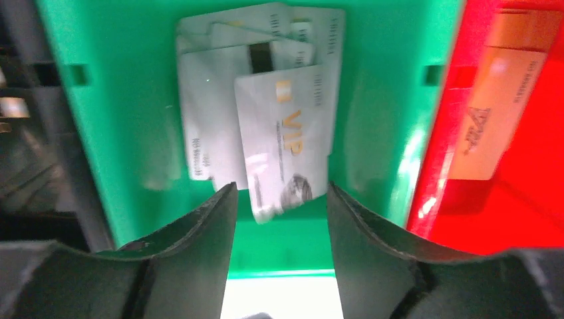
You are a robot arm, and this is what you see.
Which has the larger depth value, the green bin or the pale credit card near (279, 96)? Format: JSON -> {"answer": "pale credit card"}
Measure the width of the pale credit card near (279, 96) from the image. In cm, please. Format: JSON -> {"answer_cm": 5.2}
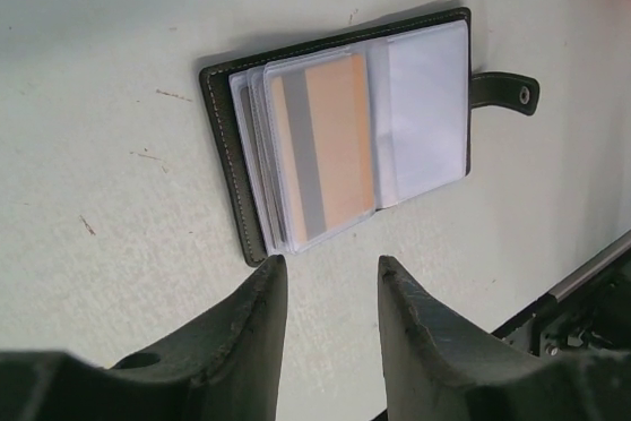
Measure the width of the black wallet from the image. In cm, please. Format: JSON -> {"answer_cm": 9.8}
